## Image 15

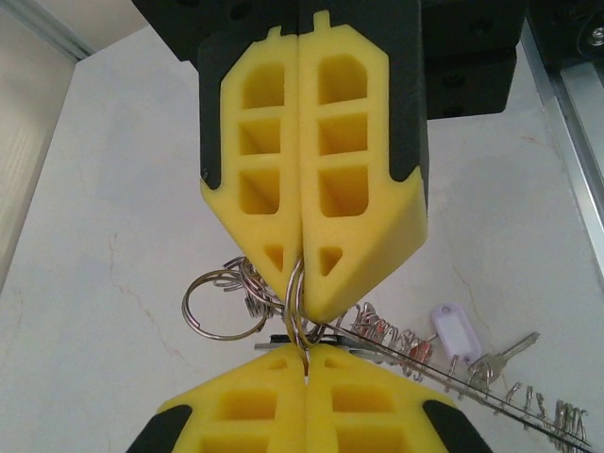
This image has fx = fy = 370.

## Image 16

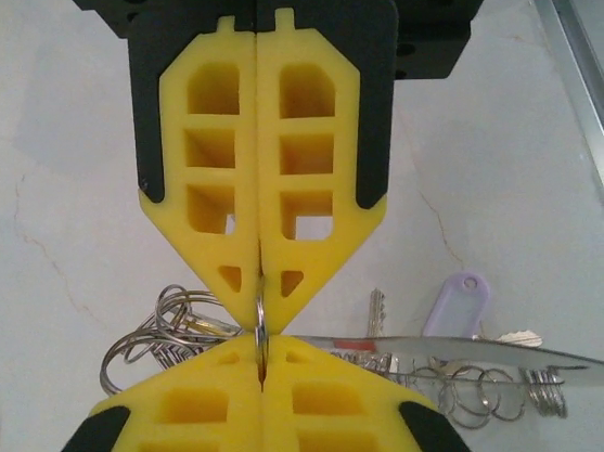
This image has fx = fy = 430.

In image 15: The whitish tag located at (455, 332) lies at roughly 260mm from the camera.
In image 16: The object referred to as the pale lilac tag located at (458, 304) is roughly 36mm long.
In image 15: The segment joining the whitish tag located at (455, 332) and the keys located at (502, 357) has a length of 32mm.
